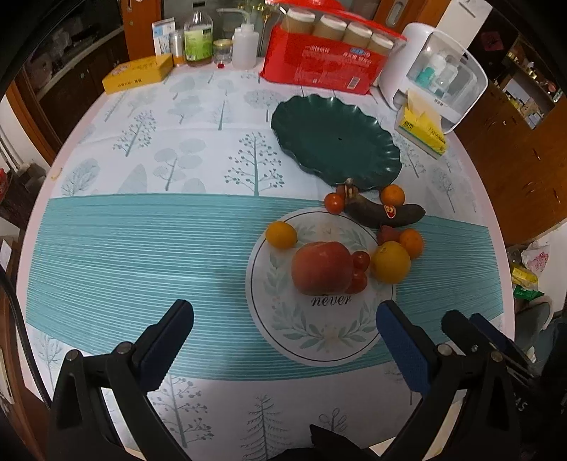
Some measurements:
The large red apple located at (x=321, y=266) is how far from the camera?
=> 20.2 cm
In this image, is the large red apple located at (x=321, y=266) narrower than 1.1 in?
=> no
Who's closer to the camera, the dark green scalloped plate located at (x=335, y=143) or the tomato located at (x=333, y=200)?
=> the tomato
